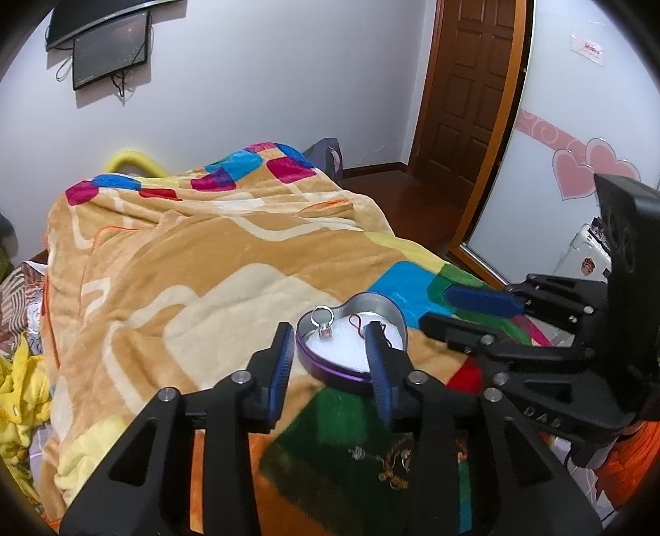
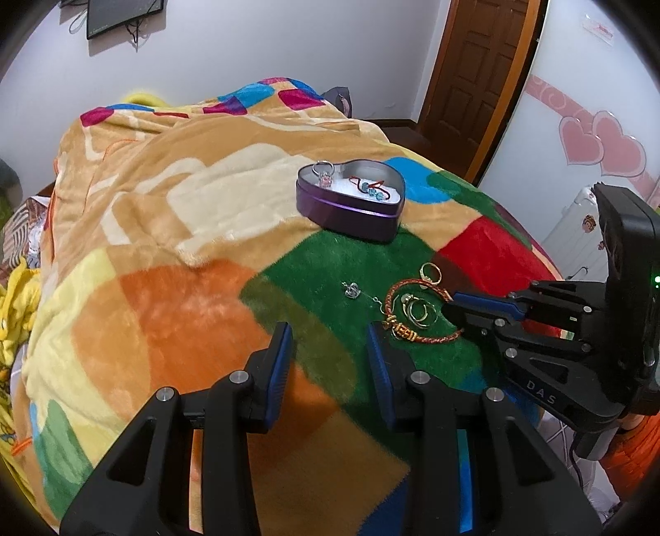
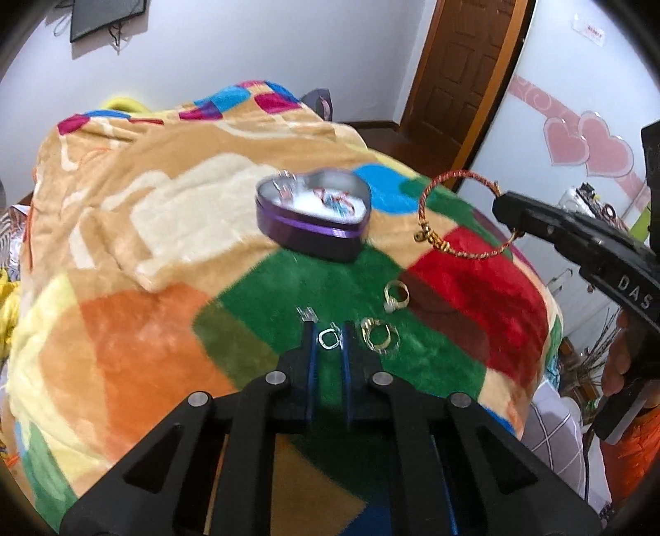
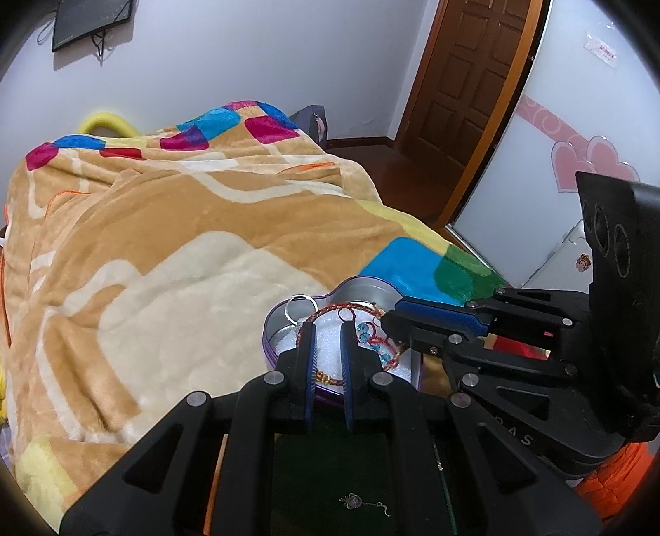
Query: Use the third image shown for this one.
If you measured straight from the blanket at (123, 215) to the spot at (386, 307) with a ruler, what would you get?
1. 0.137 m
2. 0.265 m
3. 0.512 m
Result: 2. 0.265 m
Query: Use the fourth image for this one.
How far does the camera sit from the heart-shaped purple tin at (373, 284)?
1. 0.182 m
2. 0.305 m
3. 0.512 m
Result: 1. 0.182 m
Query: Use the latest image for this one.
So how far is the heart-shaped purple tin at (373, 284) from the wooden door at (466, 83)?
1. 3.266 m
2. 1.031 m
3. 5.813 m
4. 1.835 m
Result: 4. 1.835 m
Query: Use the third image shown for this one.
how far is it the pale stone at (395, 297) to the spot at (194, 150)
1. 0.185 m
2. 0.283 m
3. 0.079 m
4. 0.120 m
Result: 2. 0.283 m
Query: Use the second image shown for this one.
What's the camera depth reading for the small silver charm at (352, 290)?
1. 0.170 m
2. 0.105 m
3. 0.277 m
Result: 1. 0.170 m
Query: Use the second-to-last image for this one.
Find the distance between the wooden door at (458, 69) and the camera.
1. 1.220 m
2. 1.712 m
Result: 1. 1.220 m
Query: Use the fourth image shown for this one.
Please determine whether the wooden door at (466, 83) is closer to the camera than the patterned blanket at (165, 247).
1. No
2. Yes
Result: 1. No
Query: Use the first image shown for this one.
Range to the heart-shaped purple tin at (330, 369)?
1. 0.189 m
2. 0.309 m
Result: 1. 0.189 m
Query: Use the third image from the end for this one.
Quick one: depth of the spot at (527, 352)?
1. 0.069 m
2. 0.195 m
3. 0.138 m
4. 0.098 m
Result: 4. 0.098 m
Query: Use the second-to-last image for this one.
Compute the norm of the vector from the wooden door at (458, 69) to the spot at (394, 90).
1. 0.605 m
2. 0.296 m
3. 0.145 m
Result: 1. 0.605 m
